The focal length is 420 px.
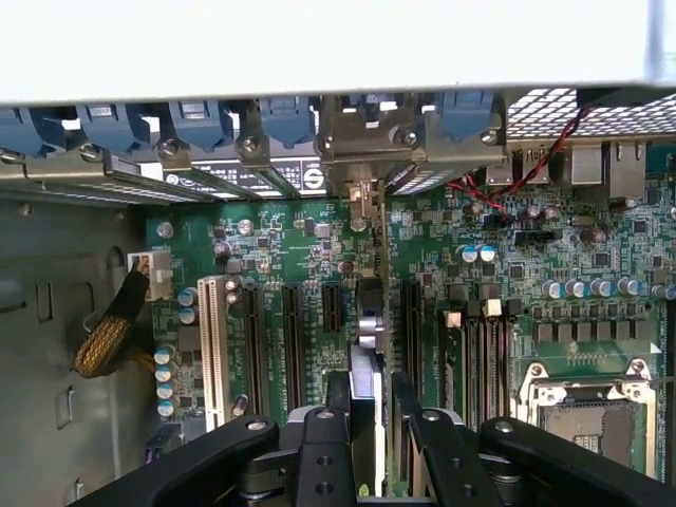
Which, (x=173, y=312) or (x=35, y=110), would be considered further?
(x=173, y=312)

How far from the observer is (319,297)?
21.8 cm

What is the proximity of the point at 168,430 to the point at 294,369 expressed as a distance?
2.85 inches

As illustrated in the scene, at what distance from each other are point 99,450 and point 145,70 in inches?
7.04

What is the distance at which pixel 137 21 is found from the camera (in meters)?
0.062

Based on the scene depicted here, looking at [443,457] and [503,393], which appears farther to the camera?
[503,393]

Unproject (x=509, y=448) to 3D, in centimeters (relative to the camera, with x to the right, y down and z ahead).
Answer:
(3.9, 4.4, 9.4)

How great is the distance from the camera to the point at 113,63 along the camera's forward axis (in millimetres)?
63

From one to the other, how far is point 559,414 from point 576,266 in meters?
0.080

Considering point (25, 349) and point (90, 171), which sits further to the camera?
point (25, 349)

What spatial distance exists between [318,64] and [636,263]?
0.227m

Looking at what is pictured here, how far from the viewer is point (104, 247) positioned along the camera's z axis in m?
0.190

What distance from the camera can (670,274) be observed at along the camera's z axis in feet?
0.719

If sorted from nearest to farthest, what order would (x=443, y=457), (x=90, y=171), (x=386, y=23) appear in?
(x=386, y=23) → (x=443, y=457) → (x=90, y=171)

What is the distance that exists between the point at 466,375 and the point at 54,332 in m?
0.190

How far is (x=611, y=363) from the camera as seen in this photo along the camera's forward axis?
0.222m

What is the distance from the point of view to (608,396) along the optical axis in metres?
0.222

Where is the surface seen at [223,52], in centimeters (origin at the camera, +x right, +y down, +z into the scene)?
(-1.7, -3.1, 6.3)

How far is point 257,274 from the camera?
8.55 inches

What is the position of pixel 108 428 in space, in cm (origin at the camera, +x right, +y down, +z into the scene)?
(-10.4, 7.7, 18.7)

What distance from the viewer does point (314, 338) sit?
0.220 metres

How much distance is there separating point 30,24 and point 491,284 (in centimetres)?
20.5

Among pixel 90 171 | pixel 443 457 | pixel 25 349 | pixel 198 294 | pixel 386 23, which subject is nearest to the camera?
pixel 386 23
